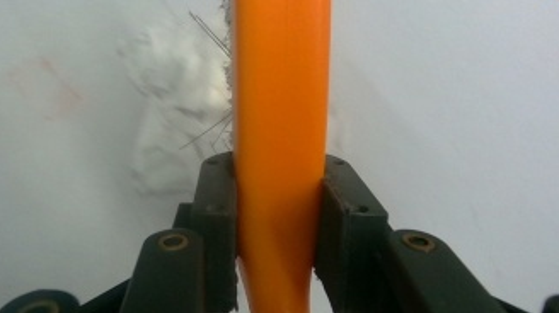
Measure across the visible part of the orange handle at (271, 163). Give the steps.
Actual size ≈ 2.1 cm
Opposite edges: (236, 163), (322, 163)
Apparent size = 322 - 236 = 86 px
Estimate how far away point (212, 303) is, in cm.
8.0
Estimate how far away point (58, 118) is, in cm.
22.5
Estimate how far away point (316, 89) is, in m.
0.09
